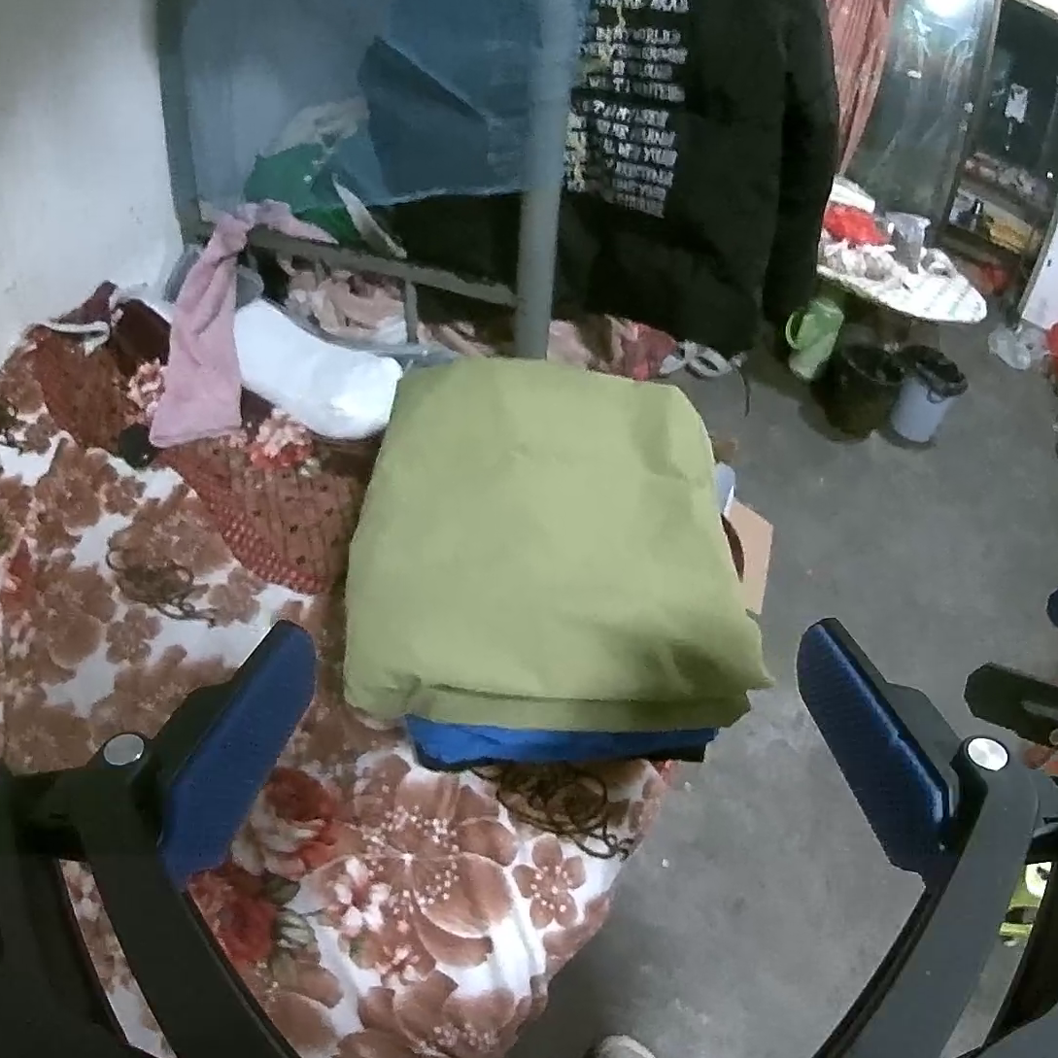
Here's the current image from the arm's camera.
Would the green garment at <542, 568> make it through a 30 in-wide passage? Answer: Yes.
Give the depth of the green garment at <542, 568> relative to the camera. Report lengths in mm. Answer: Around 438 mm.
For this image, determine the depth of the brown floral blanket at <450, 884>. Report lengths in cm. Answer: Around 42.4 cm.
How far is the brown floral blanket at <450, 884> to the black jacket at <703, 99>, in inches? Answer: Around 33.1 in.
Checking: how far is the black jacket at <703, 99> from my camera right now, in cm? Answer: Around 57.6 cm.
